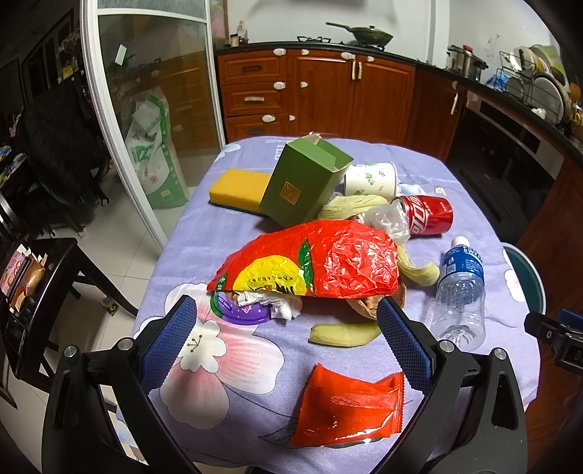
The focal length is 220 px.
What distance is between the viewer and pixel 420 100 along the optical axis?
3.270 ft

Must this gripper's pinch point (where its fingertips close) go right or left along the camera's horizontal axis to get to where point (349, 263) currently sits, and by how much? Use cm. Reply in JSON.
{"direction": "right", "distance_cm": 5.6}

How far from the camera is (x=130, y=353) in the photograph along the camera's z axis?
0.057 meters

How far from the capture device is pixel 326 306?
0.757 ft

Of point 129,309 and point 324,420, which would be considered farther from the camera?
point 129,309

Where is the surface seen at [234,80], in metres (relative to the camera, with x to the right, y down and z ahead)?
(-0.308, -0.951, 1.090)

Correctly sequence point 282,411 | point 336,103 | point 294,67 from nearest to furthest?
point 282,411 < point 294,67 < point 336,103

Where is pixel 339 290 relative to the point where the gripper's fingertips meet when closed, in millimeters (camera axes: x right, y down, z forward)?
(46, 10, 50)

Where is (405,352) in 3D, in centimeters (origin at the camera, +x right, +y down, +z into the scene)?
(5.0, 4.8, 7.4)

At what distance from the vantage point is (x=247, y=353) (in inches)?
7.83

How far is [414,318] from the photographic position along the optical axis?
0.698ft

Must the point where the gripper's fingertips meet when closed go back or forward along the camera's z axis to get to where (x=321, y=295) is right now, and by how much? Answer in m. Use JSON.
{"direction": "forward", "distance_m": 0.051}

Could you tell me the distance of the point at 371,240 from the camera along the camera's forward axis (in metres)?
0.200

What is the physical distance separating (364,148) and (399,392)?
1.661ft

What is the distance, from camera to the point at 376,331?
0.668ft

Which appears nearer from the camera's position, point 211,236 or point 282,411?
point 282,411

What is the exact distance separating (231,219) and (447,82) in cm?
123.0

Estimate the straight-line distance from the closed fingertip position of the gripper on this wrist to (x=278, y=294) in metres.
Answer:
0.076

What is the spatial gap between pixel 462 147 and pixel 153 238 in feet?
4.442

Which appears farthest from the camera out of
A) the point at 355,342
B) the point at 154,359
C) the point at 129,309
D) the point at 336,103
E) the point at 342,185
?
the point at 336,103

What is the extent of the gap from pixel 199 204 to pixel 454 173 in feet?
3.677

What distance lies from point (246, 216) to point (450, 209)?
31.2 centimetres

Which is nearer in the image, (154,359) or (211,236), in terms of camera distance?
(154,359)

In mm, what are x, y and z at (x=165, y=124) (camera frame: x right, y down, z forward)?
(-559, -524, 843)

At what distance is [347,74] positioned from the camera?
3.404 feet

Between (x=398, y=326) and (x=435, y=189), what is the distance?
41.9cm

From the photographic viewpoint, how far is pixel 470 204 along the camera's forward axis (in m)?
0.355
